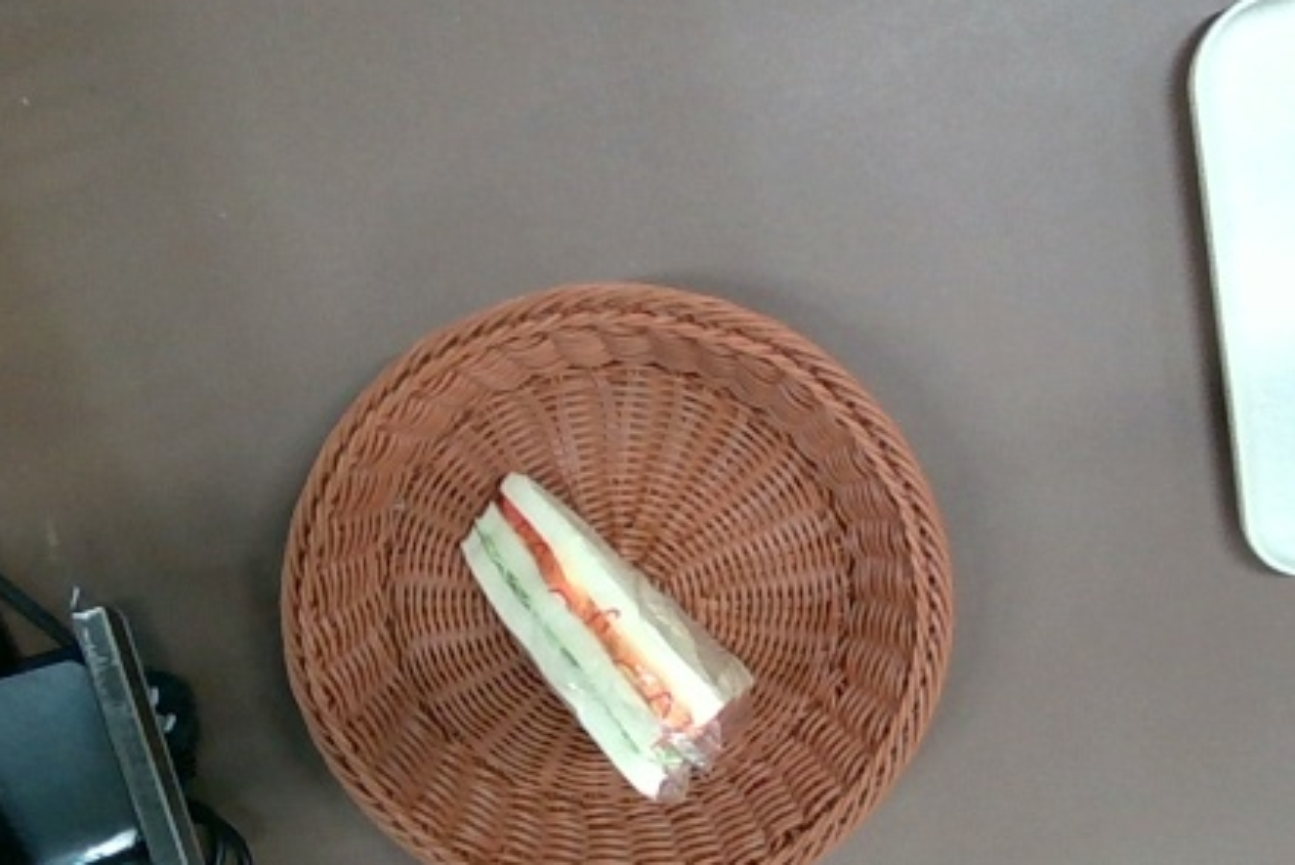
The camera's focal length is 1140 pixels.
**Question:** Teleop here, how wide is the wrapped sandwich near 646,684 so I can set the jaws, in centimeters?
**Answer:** 6.0

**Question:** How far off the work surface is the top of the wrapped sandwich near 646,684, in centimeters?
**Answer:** 12.7

